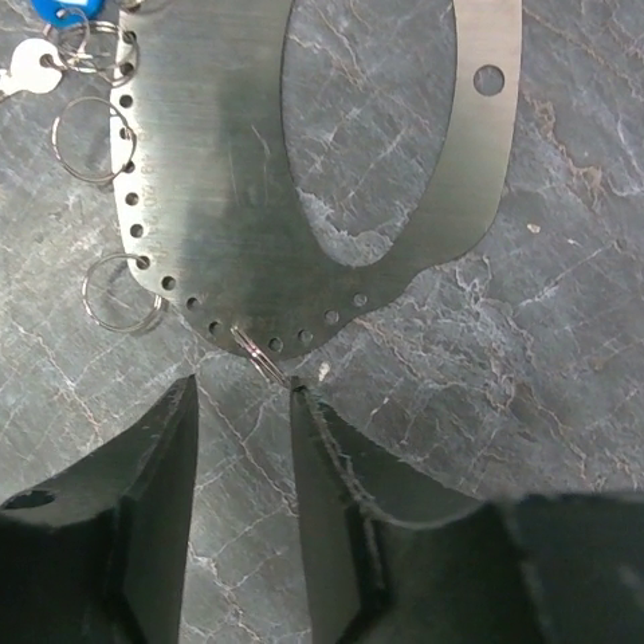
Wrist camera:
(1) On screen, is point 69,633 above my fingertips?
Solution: no
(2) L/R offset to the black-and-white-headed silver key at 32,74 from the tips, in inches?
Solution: 2.5 in to the left
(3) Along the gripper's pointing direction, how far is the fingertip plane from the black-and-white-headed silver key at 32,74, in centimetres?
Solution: 8.8 cm
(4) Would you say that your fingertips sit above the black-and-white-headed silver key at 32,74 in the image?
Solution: no
